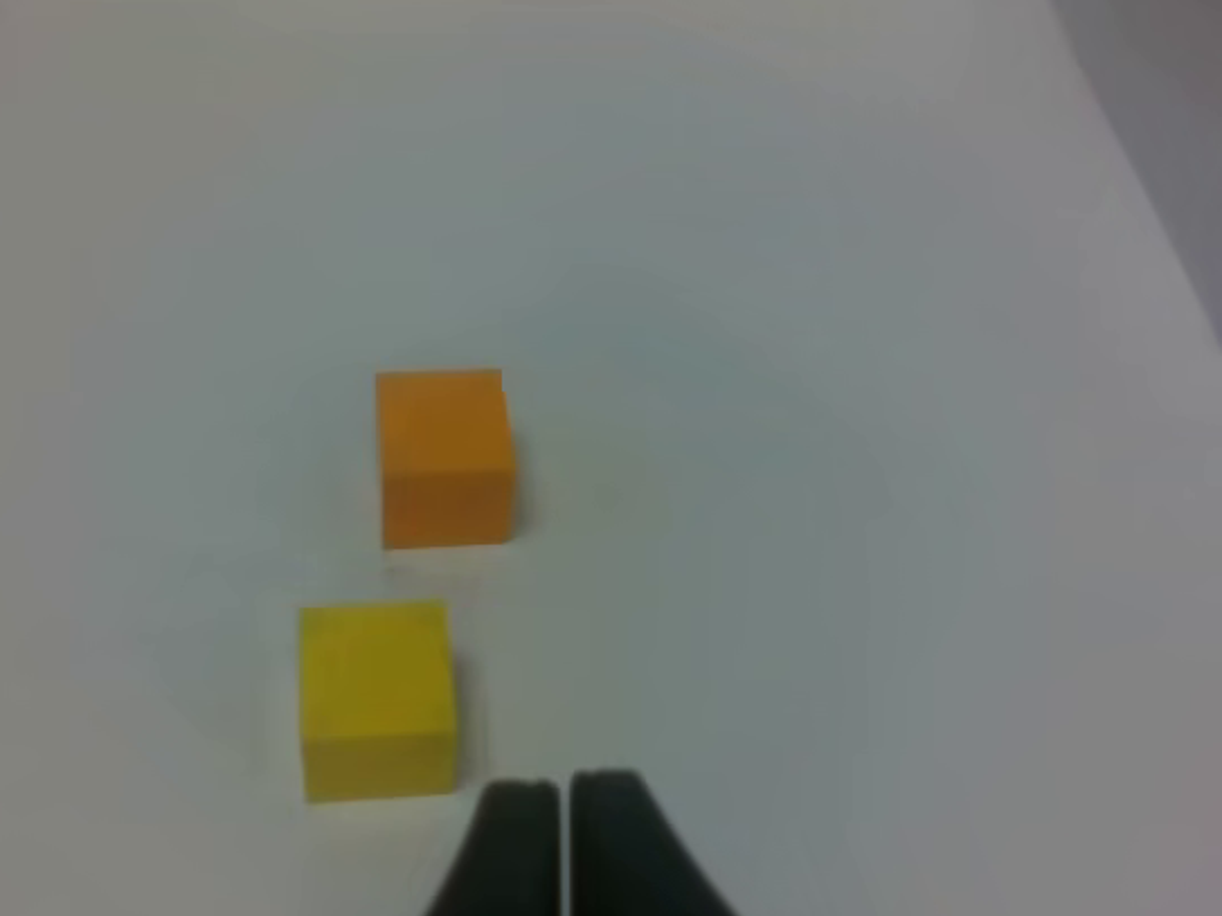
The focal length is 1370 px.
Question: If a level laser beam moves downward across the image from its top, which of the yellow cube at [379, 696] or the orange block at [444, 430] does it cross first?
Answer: the orange block

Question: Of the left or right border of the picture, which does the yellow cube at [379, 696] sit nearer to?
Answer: left

